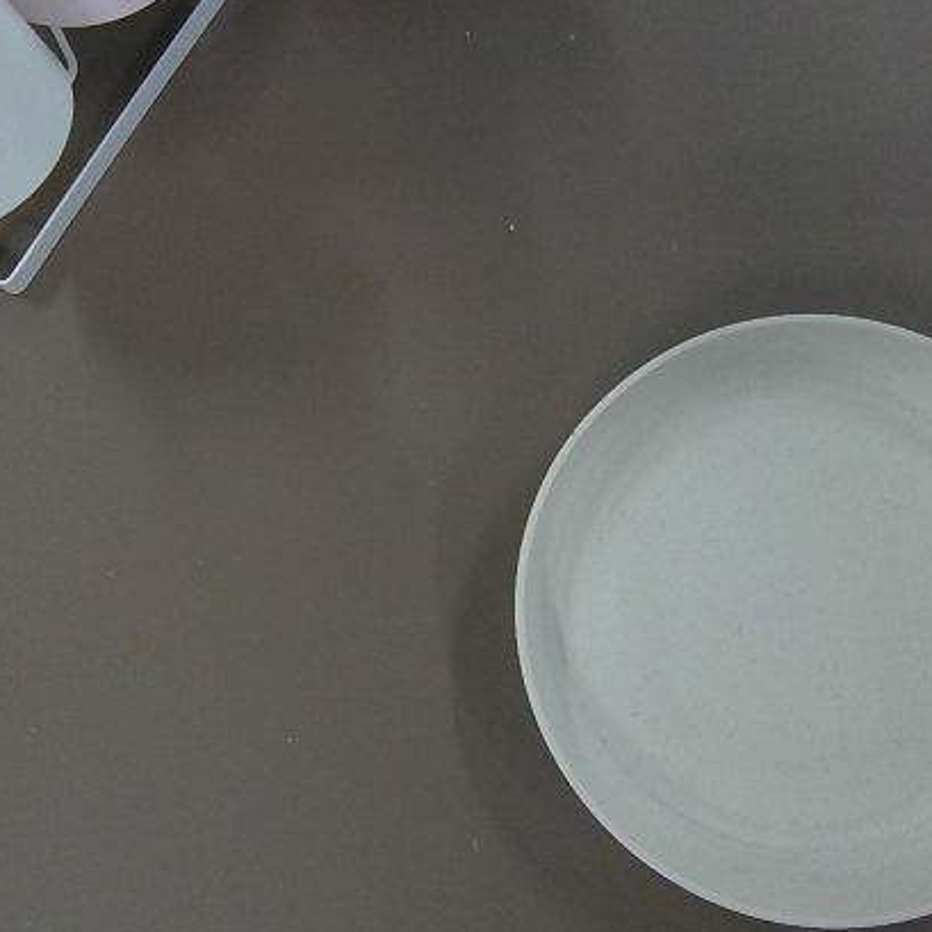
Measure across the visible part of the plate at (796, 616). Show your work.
Physical size: about 20.1 cm
Edge pixels: (789, 317), (789, 924)
Apparent size = 924 - 317 = 607 px
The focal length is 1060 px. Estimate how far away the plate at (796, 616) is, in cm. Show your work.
Depth = focal length * physical size / apparent size = 1060 * 20.1 / 607 = 35.1 cm
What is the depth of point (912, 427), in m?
0.37
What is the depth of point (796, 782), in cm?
36.3
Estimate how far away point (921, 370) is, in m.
0.37
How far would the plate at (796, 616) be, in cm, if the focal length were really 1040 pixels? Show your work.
Depth = focal length * physical size / apparent size = 1040 * 20.1 / 607 = 34.4 cm
